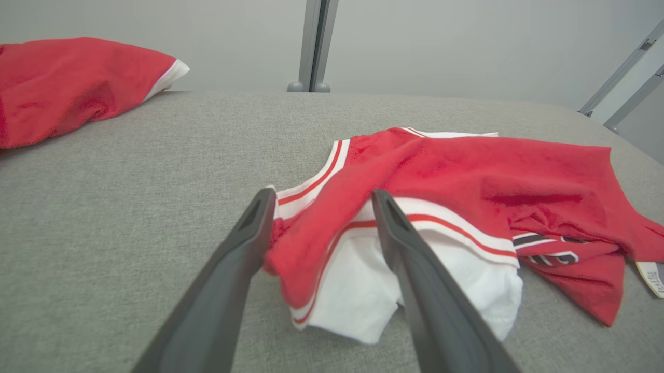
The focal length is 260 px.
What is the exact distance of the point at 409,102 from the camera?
0.370 m

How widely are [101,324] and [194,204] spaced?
84 mm

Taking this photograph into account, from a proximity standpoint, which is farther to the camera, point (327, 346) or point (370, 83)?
point (370, 83)

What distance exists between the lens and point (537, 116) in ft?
1.398

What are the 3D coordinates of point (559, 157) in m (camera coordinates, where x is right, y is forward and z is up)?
(0.217, 0.234, 0.021)

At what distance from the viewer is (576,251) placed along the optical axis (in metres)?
0.165

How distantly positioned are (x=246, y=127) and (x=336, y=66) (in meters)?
0.436

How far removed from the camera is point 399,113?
33.4 centimetres

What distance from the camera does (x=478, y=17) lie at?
598mm

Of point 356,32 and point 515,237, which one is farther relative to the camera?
point 356,32

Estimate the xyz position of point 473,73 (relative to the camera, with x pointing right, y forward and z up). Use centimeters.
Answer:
(40.4, 71.2, 30.3)

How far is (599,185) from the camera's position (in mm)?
251

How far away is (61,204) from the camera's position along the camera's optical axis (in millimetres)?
168

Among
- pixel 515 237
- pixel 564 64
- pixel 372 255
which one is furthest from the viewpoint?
pixel 564 64

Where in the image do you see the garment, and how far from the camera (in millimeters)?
[467, 166], 168 millimeters

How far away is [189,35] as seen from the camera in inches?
19.55

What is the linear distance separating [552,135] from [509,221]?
0.303 m

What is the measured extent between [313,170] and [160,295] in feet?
0.455
